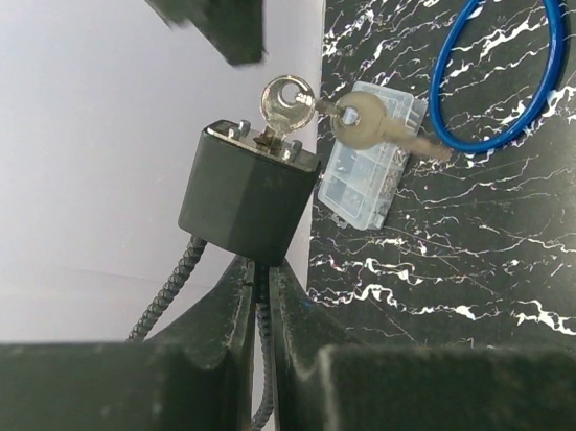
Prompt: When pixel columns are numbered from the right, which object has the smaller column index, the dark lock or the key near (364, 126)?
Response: The key.

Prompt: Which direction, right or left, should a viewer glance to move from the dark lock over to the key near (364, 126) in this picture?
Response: Right.

